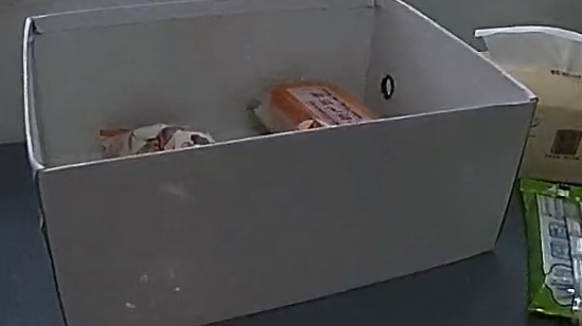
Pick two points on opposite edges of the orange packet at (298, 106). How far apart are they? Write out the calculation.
Actual size ≈ 7.4 cm
Edges: (262, 110), (357, 100)
Size in the image = sqrt((357 - 262)^2 + (110 - 100)^2) = 96 px
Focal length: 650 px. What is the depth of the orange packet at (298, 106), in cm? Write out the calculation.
Distance from the camera = focal length * actual size / size in the image = 650 * 7.4 / 96 = 50.1 cm
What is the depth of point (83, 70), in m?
0.448
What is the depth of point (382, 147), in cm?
34.6
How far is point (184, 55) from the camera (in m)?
0.482
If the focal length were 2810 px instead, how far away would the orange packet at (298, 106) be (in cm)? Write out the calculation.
Distance from the camera = focal length * actual size / size in the image = 2810 * 7.4 / 96 = 216.6 cm
